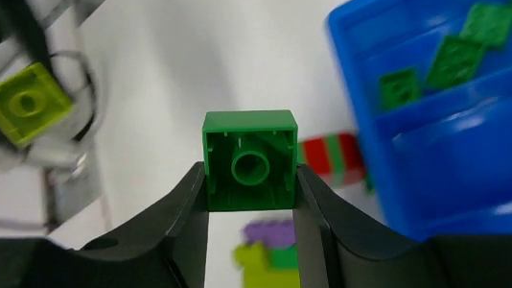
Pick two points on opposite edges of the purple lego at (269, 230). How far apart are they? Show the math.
Actual span ~ 2.4 cm
Edge pixels: (269, 220), (269, 248)
Span in pixels = 248 - 220 = 28 px
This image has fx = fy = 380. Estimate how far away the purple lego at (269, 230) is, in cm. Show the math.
Depth = focal length * actual span / span in pixels = 380 * 2.4 / 28 = 32.6 cm
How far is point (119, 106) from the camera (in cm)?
55.7
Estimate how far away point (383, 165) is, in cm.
24.9
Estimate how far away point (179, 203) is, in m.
0.101
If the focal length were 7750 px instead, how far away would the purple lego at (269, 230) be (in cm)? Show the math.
Depth = focal length * actual span / span in pixels = 7750 * 2.4 / 28 = 664.3 cm
